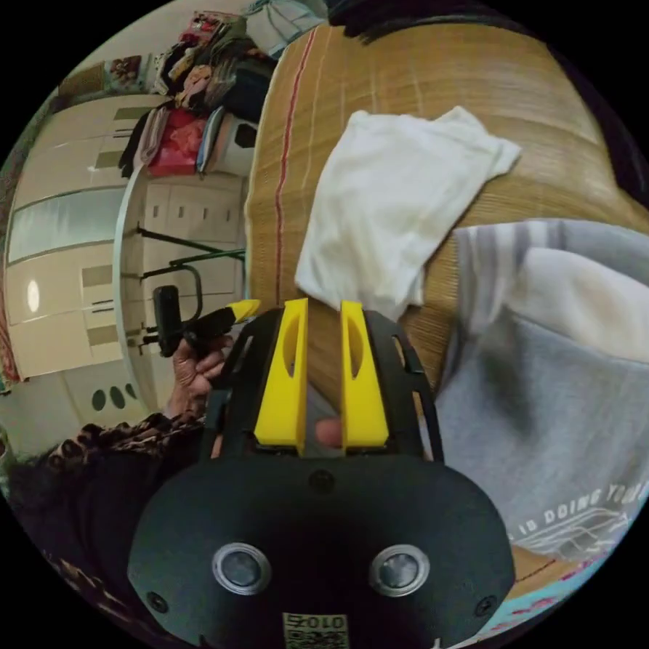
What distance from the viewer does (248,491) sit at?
0.040 metres

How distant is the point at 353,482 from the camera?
4.3 centimetres

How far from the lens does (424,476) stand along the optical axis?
0.141 feet

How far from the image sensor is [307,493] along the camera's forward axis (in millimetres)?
41

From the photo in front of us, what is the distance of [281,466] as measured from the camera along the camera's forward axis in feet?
0.152

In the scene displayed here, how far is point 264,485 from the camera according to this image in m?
0.042

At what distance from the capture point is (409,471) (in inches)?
1.76

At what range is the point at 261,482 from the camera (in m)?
0.042
